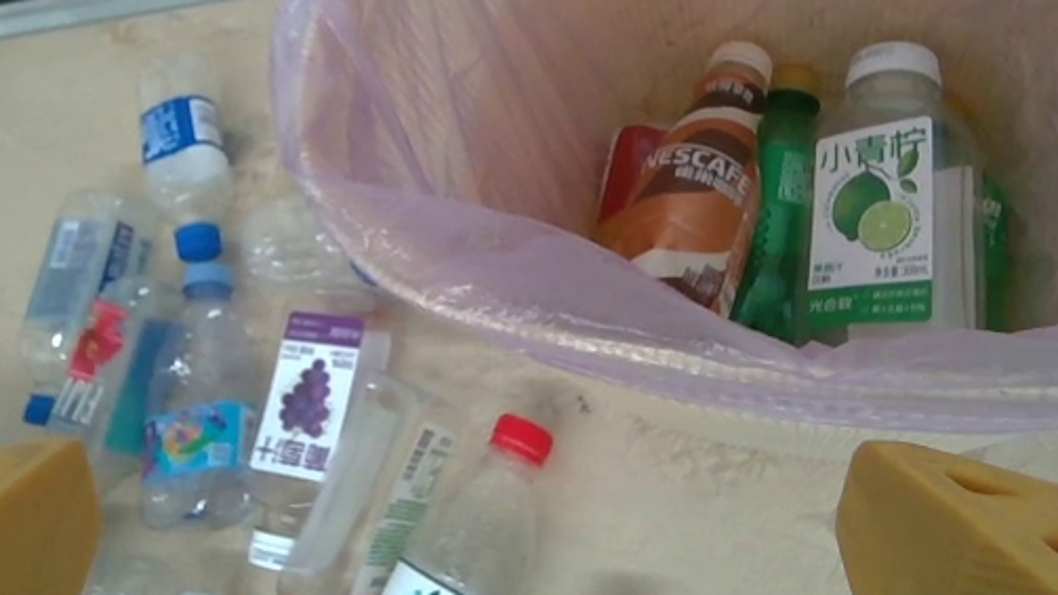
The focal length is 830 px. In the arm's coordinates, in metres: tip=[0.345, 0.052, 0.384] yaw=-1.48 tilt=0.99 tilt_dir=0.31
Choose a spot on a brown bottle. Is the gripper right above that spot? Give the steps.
Brown bottle: at (707, 186)
Going straight down, the gripper lands at: (708, 583)
Offset right in the picture ≈ 0.027 m
Offset up in the picture ≈ 0.154 m
Picture right, in the arm's axes = (cos(yaw), sin(yaw)) = (cos(-1.48), sin(-1.48)) = (0.091, -0.996)
Picture up, in the arm's axes = (-sin(yaw), cos(yaw)) = (0.996, 0.091)
Move = offset right × picture right + offset up × picture up = 0.027 × (0.091, -0.996) + 0.154 × (0.996, 0.091) = (0.156, -0.013) m
Goal = tip + move = (0.345, 0.052) + (0.156, -0.013) = (0.501, 0.039) m
Length of the move = √(0.156² + (-0.013)²) = 0.157 m
Lined up (within 0.02 m)? 0.157 ≥ 0.02, so no
